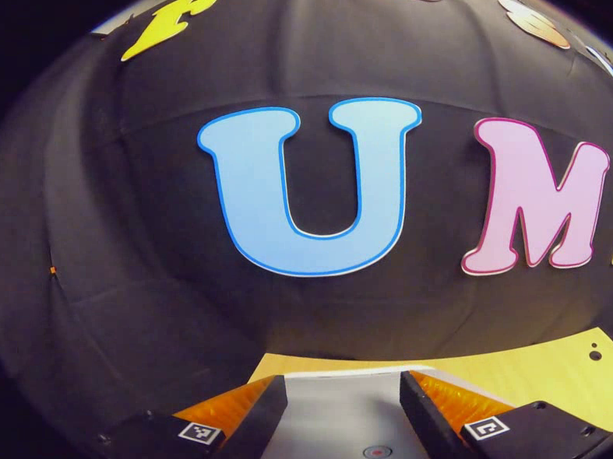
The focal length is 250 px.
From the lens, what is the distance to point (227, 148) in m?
0.361

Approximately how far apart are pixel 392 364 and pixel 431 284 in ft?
0.941

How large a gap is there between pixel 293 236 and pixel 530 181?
413 millimetres

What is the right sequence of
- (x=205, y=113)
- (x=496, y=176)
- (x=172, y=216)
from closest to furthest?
(x=496, y=176) < (x=205, y=113) < (x=172, y=216)

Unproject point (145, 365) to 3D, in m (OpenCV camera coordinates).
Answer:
(-0.477, 0.404, 0.491)

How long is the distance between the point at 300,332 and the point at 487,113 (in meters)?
0.597

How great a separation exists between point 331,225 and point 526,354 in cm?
68.8

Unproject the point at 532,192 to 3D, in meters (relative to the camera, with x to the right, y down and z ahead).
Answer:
(0.368, -0.086, 0.285)

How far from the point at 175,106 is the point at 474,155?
1.650 ft

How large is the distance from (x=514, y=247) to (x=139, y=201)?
728 millimetres

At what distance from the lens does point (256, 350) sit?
1.850ft

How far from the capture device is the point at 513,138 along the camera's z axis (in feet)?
0.877

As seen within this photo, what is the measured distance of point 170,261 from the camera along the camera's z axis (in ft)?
1.577

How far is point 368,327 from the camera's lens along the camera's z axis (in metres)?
0.460

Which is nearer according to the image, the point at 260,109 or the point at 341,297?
the point at 260,109

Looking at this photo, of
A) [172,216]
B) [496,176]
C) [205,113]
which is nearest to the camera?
[496,176]

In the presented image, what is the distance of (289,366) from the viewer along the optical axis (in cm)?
54.5

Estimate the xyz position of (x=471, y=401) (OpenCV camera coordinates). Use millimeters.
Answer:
(74, 91, 69)

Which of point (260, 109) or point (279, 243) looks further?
point (279, 243)

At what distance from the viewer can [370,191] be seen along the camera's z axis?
357mm

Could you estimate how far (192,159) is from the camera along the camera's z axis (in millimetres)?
377

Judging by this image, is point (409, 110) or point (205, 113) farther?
point (205, 113)

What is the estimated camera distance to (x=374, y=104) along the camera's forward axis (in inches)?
12.36
